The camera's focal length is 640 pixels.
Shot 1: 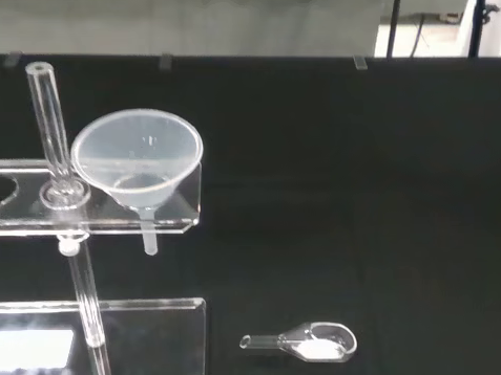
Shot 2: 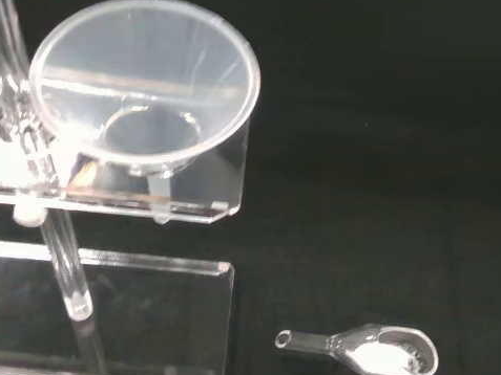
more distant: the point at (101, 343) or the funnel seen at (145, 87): the point at (101, 343)
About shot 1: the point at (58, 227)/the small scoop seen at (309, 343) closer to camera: the point at (58, 227)
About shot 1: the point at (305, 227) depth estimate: 73 centimetres
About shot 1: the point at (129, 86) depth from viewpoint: 95 centimetres
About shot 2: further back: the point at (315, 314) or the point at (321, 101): the point at (321, 101)
